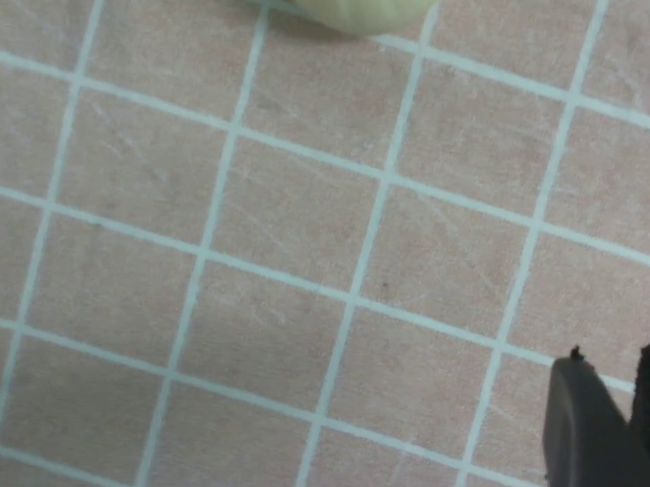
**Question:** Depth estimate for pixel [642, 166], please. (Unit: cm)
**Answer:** 20.1 centimetres

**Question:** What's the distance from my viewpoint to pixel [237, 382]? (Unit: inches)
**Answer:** 8.3 inches

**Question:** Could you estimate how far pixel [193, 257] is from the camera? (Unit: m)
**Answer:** 0.211 metres

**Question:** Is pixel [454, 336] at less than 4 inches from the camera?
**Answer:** no

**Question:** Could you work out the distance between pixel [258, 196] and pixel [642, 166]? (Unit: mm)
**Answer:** 125 millimetres

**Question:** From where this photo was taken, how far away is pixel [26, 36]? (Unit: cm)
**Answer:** 21.3 centimetres

